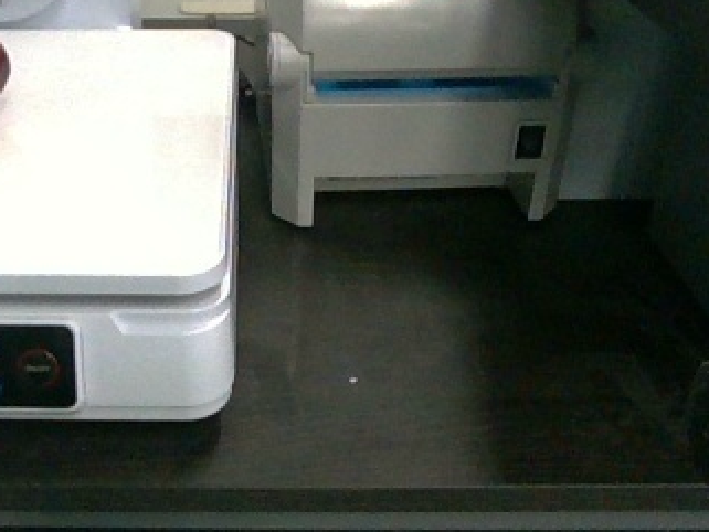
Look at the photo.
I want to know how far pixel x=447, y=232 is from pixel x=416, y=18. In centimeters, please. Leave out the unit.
13.4
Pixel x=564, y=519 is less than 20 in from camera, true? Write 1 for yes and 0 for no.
1
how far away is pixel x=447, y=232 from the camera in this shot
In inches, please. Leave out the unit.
21.6
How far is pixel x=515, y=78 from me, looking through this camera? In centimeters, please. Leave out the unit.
51.2
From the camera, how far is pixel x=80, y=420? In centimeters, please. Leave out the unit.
39.2
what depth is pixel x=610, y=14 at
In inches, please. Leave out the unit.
19.9
